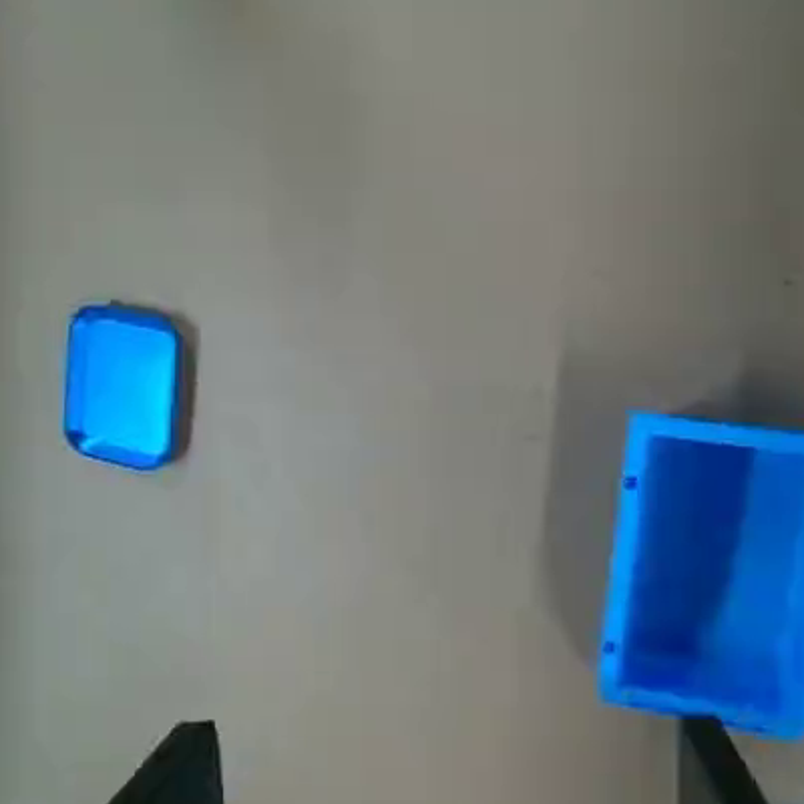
(1) What's the approach-axis offset to the blue storage box at (740,517) from the fingertips? Roughly is fine.
Solution: Approximately 0.30 m.
(2) Quick one: lateral offset from the jaws to the blue storage box at (740,517)? Roughly is fine.
Solution: Right 0.15 m.
